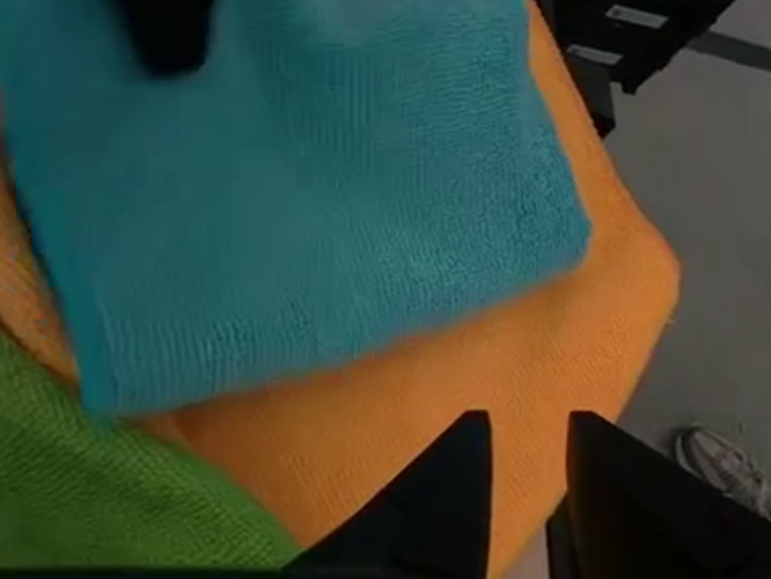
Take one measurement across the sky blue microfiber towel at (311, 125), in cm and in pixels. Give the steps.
Actual size: about 14.4 cm
Endpoints: (21, 203), (528, 68)
Apparent size = sqrt((528 - 21)^2 + (203 - 68)^2) = 525 px
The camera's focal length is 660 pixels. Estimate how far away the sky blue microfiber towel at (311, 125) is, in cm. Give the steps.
Distance from the camera = focal length * actual size / apparent size = 660 * 14.4 / 525 = 18.1 cm
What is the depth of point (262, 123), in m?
0.177
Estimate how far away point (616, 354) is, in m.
0.229
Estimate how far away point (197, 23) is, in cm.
12.5
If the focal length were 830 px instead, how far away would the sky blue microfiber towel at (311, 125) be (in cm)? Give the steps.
Distance from the camera = focal length * actual size / apparent size = 830 * 14.4 / 525 = 22.8 cm
